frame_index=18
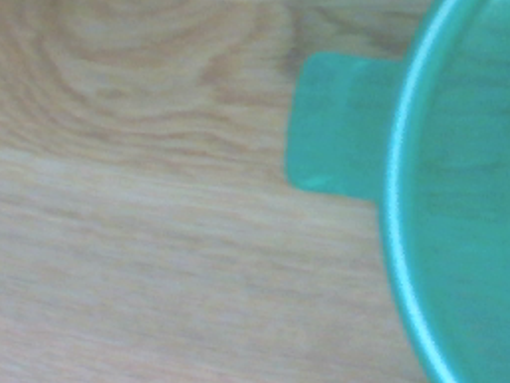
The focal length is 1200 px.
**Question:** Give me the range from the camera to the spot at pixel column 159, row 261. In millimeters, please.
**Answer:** Maybe 343 mm.

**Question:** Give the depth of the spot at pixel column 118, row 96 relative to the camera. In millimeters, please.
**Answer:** The camera is 347 mm from the spot at pixel column 118, row 96.

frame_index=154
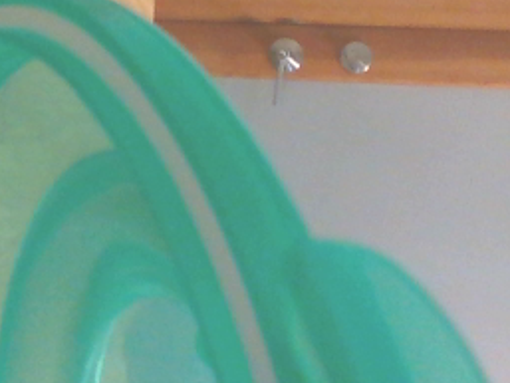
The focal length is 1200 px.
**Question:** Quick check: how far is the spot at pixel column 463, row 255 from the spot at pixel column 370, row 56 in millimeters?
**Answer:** Approximately 422 mm.

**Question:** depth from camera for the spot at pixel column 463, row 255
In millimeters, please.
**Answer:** Estimated at 2399 mm.

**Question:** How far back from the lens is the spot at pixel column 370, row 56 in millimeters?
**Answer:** About 2350 mm from the camera.

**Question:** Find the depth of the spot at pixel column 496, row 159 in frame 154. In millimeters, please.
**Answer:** Approximately 2368 mm.

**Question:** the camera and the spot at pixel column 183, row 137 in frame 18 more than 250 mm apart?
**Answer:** Yes

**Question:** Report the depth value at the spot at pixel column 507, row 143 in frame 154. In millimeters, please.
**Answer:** Somewhere near 2361 mm.

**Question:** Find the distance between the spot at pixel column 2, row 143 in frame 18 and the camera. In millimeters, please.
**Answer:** It's 365 mm away.

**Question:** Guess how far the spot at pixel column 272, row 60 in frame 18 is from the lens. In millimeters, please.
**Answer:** It's about 327 mm away.

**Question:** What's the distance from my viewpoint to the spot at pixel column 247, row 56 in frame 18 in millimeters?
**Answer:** 330 mm or so.

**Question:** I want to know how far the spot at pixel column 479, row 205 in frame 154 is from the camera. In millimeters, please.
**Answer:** 2384 mm from the camera.

